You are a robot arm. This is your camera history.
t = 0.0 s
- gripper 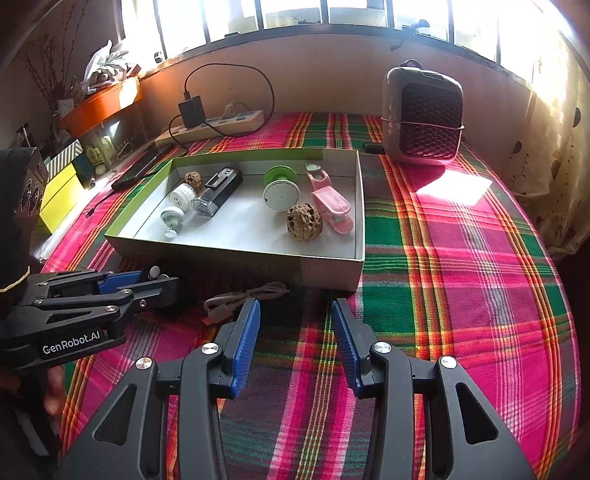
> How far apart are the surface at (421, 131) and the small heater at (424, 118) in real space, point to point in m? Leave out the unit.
0.017
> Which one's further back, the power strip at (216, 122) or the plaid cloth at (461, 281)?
power strip
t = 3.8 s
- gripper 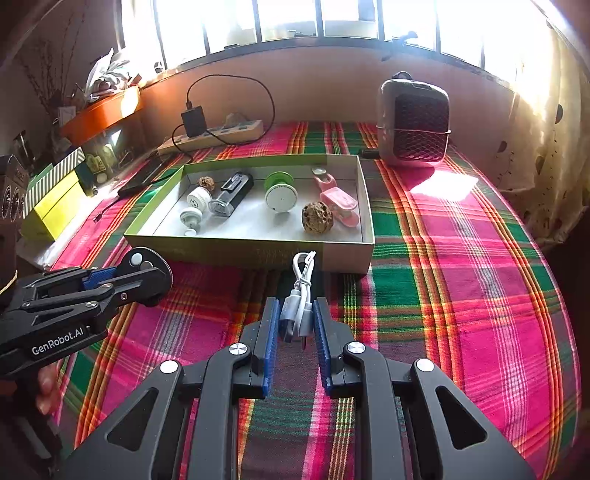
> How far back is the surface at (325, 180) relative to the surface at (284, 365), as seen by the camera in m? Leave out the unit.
0.112
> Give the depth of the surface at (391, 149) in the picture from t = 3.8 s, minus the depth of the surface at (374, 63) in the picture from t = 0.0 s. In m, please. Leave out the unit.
-0.057
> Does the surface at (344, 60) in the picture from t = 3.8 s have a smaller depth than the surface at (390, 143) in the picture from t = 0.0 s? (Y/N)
N
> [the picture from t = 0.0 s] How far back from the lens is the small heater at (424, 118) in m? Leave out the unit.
0.207
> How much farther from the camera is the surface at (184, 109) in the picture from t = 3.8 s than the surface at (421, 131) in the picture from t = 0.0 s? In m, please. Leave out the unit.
0.266
